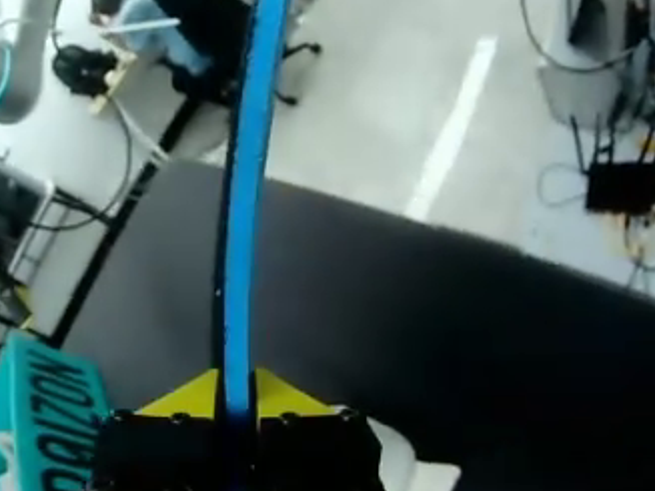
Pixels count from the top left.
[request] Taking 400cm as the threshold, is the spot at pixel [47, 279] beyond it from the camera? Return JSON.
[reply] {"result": false}
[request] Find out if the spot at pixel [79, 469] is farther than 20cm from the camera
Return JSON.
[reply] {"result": true}
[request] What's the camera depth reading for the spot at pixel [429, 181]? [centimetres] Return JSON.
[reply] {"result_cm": 133}
